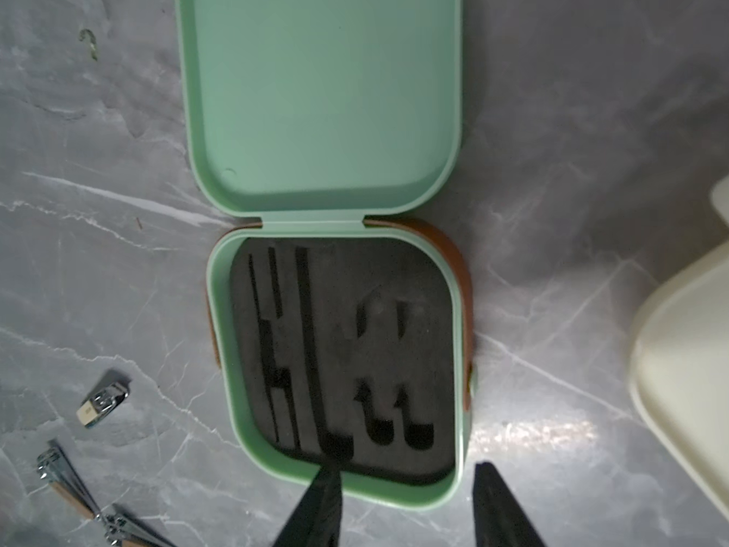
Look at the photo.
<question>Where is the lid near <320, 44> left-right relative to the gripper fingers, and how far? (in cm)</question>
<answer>Around 2.6 cm left.</answer>
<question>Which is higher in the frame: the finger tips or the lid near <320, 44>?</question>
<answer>In the frame, the lid near <320, 44> appears higher than the finger tips.</answer>
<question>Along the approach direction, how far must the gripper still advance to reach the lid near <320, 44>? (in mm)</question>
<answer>About 94 mm.</answer>
